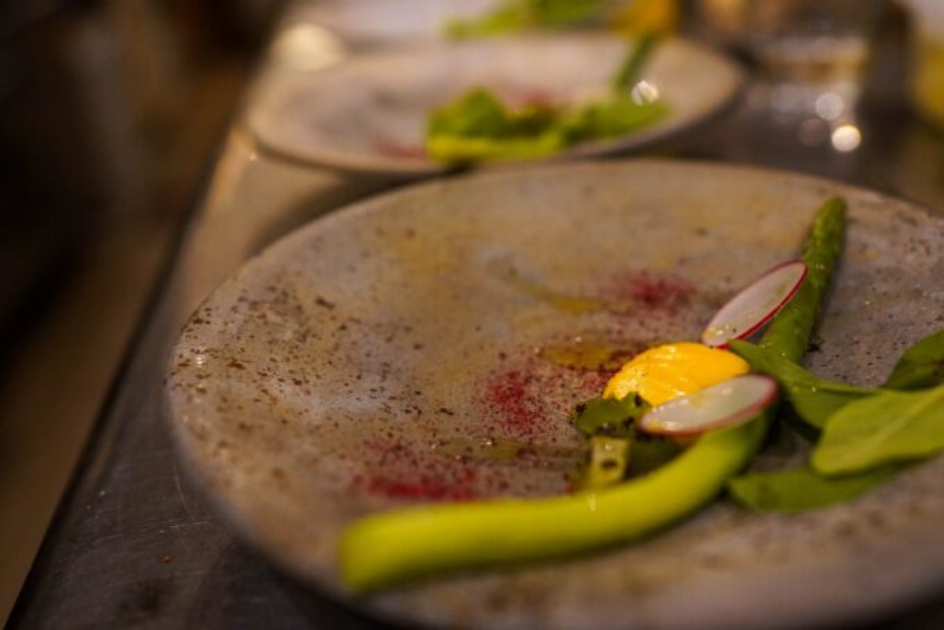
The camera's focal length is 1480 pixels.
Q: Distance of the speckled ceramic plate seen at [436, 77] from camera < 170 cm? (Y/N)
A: Y
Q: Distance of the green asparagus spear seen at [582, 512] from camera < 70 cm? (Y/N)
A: Y
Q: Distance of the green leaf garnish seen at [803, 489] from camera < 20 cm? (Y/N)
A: N
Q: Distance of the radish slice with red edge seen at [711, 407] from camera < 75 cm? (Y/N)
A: Y
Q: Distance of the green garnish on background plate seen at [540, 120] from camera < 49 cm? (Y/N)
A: N
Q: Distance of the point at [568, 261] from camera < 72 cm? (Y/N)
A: Y
